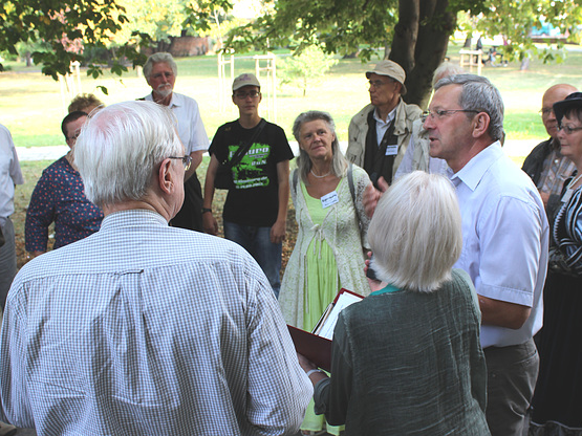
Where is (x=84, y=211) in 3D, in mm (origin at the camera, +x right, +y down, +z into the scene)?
(-1285, -42, 3322)

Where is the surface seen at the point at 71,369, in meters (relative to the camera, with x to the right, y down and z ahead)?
(-0.56, 0.39, 1.38)

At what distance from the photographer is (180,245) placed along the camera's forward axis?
4.60ft

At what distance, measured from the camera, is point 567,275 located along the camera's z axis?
2959 millimetres

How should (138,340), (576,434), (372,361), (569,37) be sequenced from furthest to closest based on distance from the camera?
(569,37)
(576,434)
(372,361)
(138,340)

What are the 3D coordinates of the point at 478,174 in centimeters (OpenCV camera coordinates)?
(77, -18, 222)

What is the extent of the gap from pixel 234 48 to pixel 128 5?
1446 cm

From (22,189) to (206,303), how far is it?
1010 centimetres

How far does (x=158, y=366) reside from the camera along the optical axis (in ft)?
4.50

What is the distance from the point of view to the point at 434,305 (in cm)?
165

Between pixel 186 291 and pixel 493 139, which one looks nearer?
pixel 186 291

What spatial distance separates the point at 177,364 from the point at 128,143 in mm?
591

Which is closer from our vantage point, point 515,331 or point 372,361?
point 372,361

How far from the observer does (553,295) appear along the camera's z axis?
3056 millimetres

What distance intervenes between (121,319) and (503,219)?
4.76 ft

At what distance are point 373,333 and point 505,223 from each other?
0.80 metres

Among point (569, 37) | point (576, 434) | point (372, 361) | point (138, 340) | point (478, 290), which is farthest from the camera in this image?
point (569, 37)

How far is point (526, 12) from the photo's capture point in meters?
8.76

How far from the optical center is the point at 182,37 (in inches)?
1691

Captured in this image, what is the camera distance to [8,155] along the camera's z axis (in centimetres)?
440

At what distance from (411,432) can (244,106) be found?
3653 millimetres

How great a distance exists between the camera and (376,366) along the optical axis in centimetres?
163

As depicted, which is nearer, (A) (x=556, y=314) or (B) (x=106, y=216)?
(B) (x=106, y=216)
